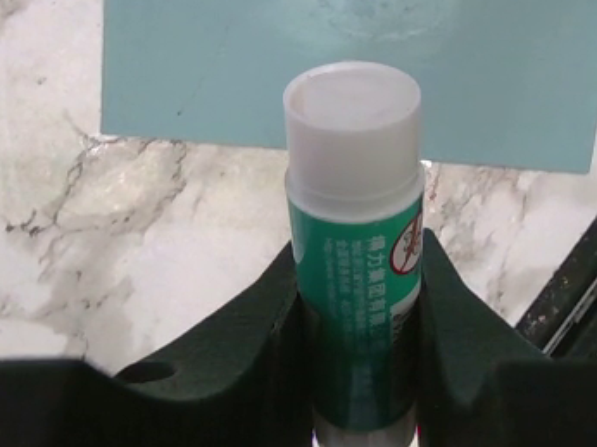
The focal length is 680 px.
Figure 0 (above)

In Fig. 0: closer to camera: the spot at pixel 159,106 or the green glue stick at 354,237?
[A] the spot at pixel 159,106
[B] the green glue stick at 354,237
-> B
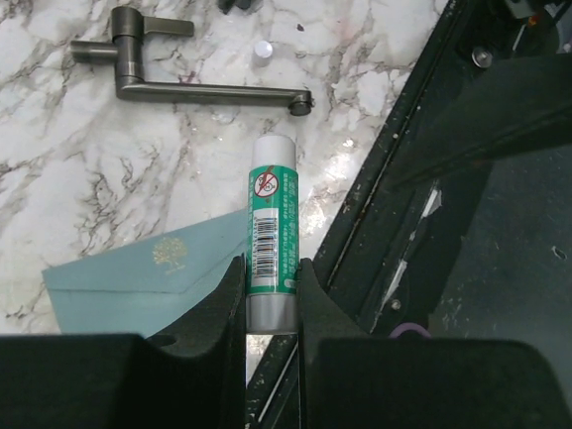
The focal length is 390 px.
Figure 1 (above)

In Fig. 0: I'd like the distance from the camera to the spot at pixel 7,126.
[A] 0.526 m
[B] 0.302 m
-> B
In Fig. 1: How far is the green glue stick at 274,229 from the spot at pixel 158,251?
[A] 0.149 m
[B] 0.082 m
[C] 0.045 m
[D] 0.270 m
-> D
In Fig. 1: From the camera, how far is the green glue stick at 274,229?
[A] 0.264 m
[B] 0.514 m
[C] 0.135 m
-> C
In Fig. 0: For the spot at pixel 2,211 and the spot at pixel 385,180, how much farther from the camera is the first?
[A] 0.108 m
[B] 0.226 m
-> B
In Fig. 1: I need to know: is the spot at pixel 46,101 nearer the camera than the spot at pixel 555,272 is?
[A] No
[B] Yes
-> B
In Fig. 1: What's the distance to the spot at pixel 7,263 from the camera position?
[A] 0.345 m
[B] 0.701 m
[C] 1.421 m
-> A
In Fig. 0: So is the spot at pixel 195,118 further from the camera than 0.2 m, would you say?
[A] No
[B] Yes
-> B
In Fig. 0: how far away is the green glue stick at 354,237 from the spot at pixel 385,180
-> 0.009 m.
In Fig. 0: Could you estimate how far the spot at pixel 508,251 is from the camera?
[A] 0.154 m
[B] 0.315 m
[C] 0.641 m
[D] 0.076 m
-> B
